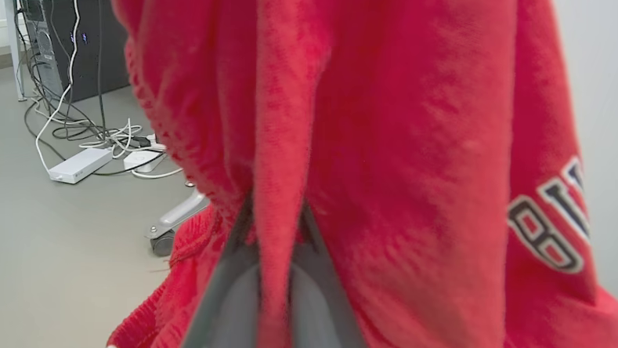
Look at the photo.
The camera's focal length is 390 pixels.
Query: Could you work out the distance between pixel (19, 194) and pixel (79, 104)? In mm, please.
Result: 841
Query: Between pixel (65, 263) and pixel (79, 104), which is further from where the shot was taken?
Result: pixel (79, 104)
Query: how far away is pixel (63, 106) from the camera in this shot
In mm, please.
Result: 1691
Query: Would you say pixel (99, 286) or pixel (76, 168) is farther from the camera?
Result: pixel (76, 168)
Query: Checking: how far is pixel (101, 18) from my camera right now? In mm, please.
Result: 1813
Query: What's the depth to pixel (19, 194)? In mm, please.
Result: 1054
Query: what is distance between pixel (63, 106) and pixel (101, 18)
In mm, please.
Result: 486
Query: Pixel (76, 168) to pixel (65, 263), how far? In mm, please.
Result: 430
